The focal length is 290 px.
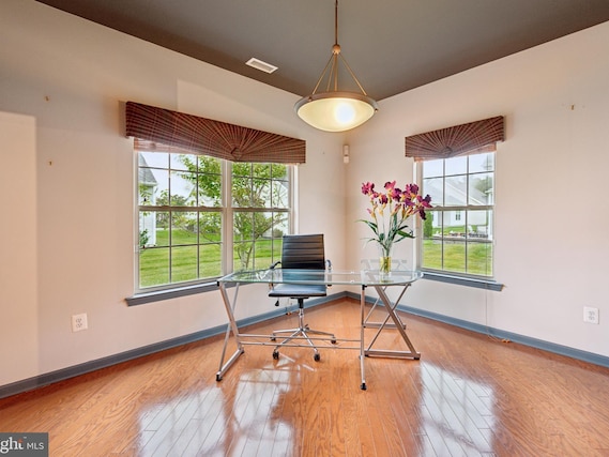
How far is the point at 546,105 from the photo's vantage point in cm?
244

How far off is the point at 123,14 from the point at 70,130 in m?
0.93

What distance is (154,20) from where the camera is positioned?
7.47 ft

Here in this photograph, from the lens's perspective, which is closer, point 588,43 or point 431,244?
point 588,43

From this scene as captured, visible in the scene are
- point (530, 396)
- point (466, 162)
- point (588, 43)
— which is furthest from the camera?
point (466, 162)

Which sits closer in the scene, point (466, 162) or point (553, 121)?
point (553, 121)

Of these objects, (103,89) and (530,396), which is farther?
(103,89)

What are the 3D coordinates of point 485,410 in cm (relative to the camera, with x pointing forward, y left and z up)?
(175, -111, -111)

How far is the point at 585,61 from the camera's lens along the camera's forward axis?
224cm

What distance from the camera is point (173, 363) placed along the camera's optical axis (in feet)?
7.98

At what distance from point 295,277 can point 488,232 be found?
2.02 meters

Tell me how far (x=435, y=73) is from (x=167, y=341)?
3707mm

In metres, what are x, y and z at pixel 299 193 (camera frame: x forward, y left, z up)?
(3.65, 0.06, 0.44)

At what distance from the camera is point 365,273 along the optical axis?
2.52 metres

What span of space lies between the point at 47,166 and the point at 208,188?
1.20 metres

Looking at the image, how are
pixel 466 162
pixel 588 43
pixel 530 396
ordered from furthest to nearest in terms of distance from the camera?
pixel 466 162 > pixel 588 43 > pixel 530 396

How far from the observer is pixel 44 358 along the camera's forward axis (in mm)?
2136

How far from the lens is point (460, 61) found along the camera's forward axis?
2.77 meters

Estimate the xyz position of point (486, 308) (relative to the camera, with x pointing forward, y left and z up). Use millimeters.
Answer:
(2861, -1821, -802)

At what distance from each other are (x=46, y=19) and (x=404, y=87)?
319cm

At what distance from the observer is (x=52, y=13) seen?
2.14 meters

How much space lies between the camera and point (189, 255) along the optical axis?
2.91 meters

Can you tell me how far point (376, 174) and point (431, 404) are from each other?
2.69 m
